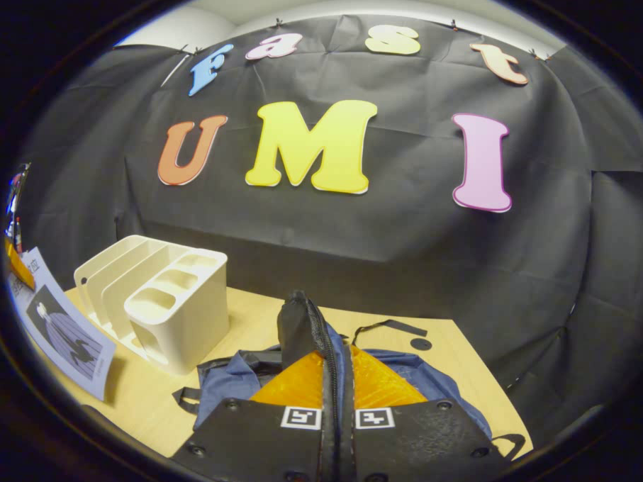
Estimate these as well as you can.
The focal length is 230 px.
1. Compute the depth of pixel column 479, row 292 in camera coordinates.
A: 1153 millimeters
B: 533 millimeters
B
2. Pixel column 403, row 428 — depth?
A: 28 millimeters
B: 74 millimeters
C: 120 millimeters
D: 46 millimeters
D
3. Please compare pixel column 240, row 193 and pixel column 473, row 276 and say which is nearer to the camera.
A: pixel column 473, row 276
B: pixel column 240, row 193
A
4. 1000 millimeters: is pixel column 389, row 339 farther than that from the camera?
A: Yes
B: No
B
